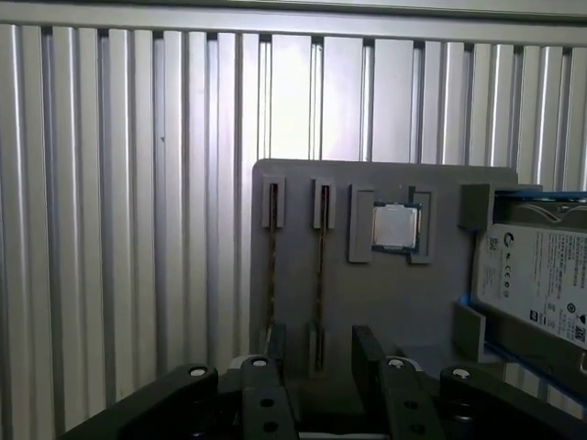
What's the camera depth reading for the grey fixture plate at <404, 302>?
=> 11.1 inches
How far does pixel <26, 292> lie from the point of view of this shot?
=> 10.9 inches
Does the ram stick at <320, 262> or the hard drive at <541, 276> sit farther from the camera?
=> the ram stick
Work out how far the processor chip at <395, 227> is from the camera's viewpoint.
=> 10.6 inches
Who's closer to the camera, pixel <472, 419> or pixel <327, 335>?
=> pixel <472, 419>
